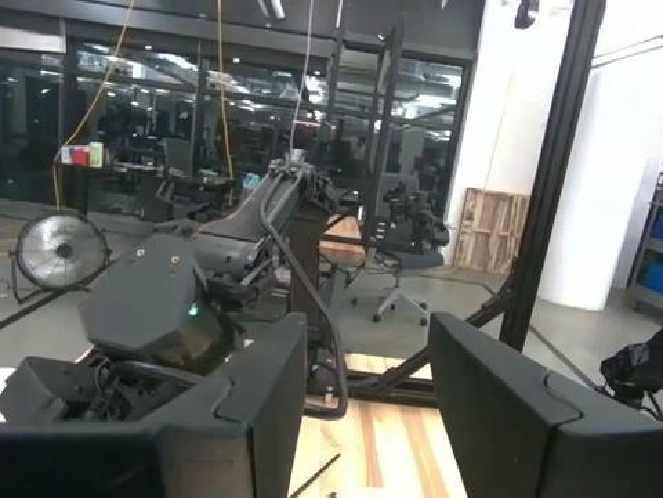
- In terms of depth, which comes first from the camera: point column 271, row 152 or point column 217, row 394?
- point column 217, row 394
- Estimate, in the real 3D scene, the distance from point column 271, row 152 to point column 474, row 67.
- about 2.19 meters
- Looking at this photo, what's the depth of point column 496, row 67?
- about 4.38 meters
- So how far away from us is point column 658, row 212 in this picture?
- about 4.23 meters
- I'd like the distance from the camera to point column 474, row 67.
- about 4.44 meters
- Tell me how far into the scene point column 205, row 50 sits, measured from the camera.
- about 4.23 meters
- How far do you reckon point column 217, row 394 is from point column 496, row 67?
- about 4.96 meters
